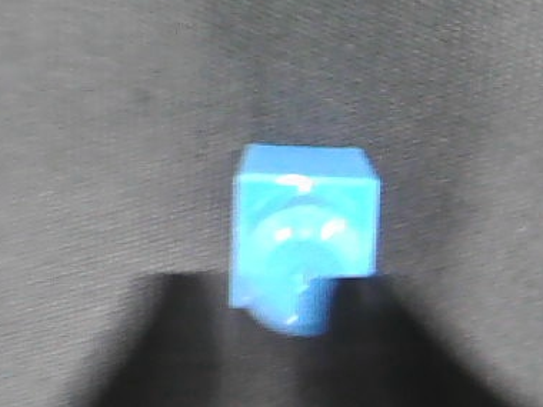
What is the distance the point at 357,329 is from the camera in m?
0.11

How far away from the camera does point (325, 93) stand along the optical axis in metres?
0.19

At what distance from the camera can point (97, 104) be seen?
0.626 ft

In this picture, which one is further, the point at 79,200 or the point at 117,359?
the point at 79,200

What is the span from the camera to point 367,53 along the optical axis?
0.19 m

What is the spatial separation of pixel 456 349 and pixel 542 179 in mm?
54

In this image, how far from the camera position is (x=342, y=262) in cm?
15.2

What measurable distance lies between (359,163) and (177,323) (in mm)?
87

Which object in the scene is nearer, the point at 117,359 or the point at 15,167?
the point at 117,359

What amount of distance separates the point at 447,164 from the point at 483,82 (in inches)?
0.96

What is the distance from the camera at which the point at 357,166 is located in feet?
0.56

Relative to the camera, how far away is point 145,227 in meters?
0.20

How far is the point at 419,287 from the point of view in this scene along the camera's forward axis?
8.06 inches

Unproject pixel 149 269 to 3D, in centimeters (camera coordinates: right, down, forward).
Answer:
(-3.5, 1.9, 20.5)

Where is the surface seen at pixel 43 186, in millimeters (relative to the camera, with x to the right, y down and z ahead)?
(-64, -5, 199)

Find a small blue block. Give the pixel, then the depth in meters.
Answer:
[306,224], 0.158 meters

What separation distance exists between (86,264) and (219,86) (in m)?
0.07
